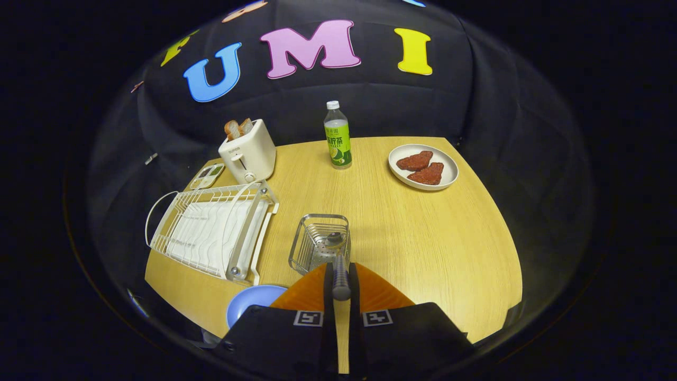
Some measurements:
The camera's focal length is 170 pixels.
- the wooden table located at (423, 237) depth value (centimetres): 29.2
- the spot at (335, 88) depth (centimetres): 52.4
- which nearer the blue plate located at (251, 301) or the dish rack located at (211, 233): blue plate
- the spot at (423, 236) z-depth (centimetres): 29.4
